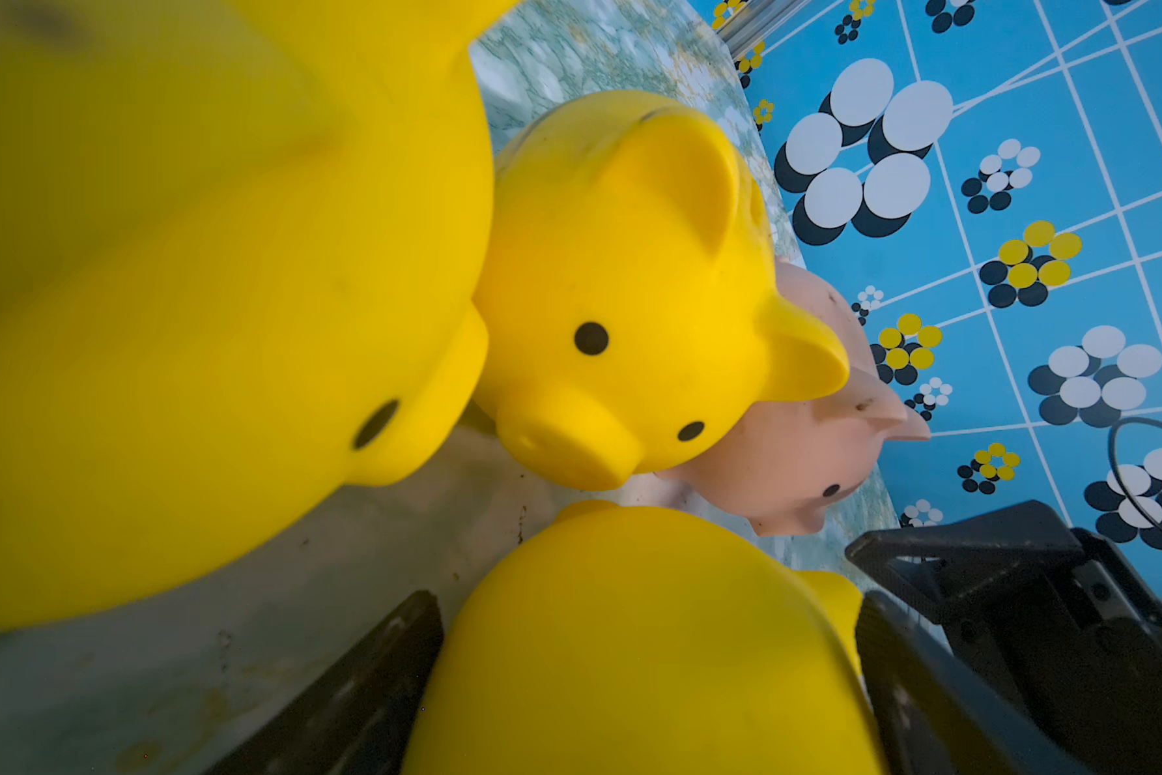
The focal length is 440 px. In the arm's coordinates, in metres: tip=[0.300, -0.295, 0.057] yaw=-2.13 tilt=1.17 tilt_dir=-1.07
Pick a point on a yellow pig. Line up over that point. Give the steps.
Yellow pig: at (241, 199)
Spot straight below the gripper: (637, 616)
Gap right in the picture: about -0.084 m
Gap up in the picture: about 0.036 m
Picture right, in the arm's axes = (cos(yaw), sin(yaw)) = (cos(-2.13), sin(-2.13)) = (-0.531, -0.848)
Picture up, in the arm's axes = (-sin(yaw), cos(yaw)) = (0.848, -0.531)
Move = gap right * picture right + gap up * picture up = -0.084 * (-0.531, -0.848) + 0.036 * (0.848, -0.531) = (0.075, 0.052) m
New position = tip + move = (0.300, -0.295) + (0.075, 0.052) = (0.375, -0.243) m
Distance to move = sqrt(0.075^2 + 0.052^2) = 0.091 m
Lined up already (within 0.02 m)? 0.091 >= 0.02, so no
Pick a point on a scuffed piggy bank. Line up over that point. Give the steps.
Scuffed piggy bank: at (645, 327)
Spot straight below the gripper: (637, 616)
Gap right in the picture: about -0.016 m
Gap up in the picture: about 0.055 m
Picture right, in the arm's axes = (cos(yaw), sin(yaw)) = (cos(-2.13), sin(-2.13)) = (-0.531, -0.848)
Picture up, in the arm's axes = (-sin(yaw), cos(yaw)) = (0.848, -0.531)
Move = gap right * picture right + gap up * picture up = -0.016 * (-0.531, -0.848) + 0.055 * (0.848, -0.531) = (0.055, -0.016) m
New position = tip + move = (0.300, -0.295) + (0.055, -0.016) = (0.355, -0.311) m
Distance to move = sqrt(0.055^2 + (-0.016)^2) = 0.057 m
Lined up already (within 0.02 m)? 0.057 >= 0.02, so no
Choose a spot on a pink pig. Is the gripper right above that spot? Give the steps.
Pink pig: at (796, 454)
Spot straight below the gripper: (637, 616)
Gap right in the picture: about 0.080 m
Gap up in the picture: about 0.049 m
Picture right, in the arm's axes = (cos(yaw), sin(yaw)) = (cos(-2.13), sin(-2.13)) = (-0.531, -0.848)
Picture up, in the arm's axes = (-sin(yaw), cos(yaw)) = (0.848, -0.531)
Move = gap right * picture right + gap up * picture up = 0.080 * (-0.531, -0.848) + 0.049 * (0.848, -0.531) = (-0.001, -0.094) m
New position = tip + move = (0.300, -0.295) + (-0.001, -0.094) = (0.299, -0.389) m
Distance to move = sqrt((-0.001)^2 + (-0.094)^2) = 0.094 m
Lined up (within 0.02 m)? 0.094 >= 0.02, so no
